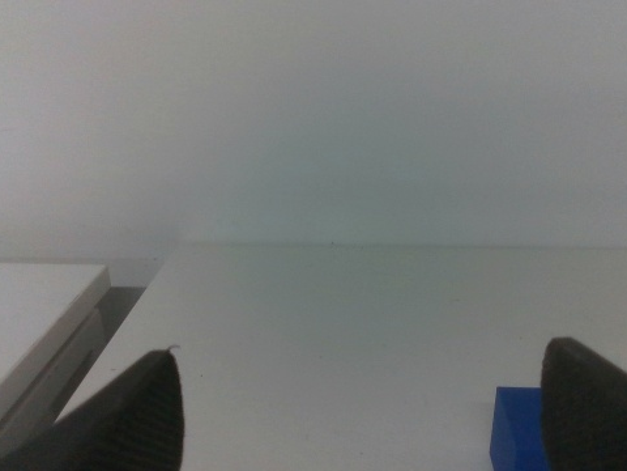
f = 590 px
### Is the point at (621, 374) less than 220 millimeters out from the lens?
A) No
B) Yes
B) Yes

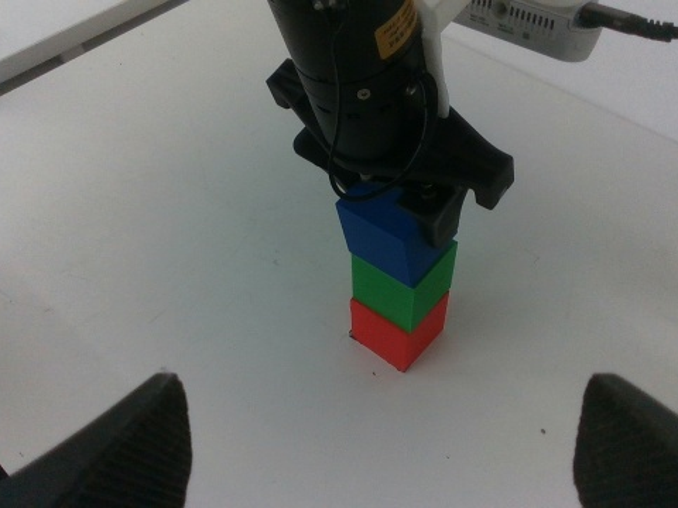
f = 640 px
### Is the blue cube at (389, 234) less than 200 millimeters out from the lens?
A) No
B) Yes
A) No

